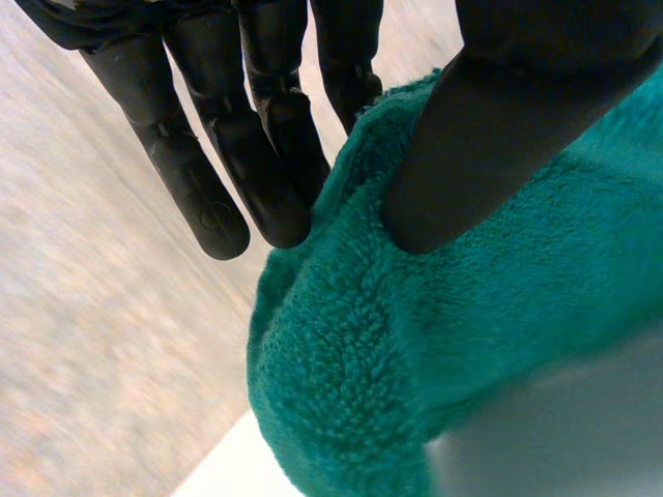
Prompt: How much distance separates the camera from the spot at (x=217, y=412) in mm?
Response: 577

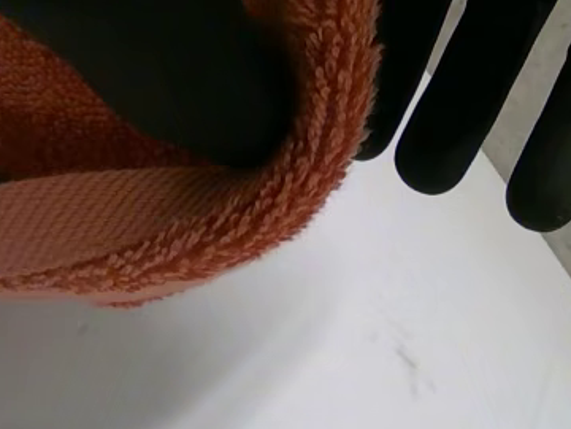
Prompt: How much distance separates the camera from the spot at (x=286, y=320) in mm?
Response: 312

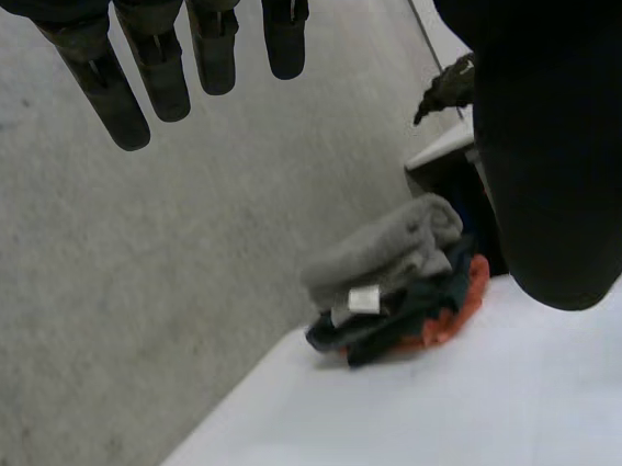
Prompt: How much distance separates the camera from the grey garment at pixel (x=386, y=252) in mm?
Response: 562

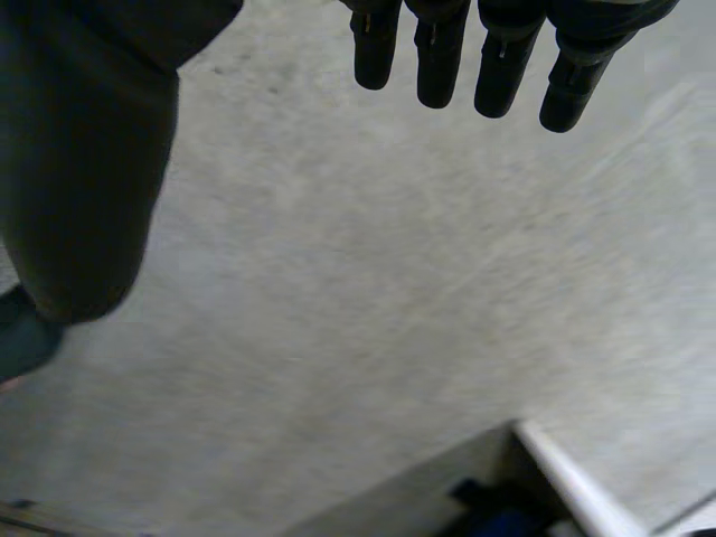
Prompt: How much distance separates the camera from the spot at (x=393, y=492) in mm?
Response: 1107

